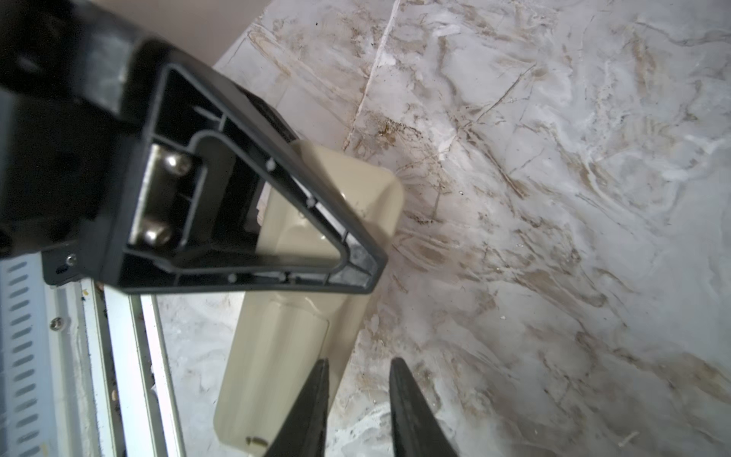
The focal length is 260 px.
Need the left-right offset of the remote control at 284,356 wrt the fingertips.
27 millimetres to the left

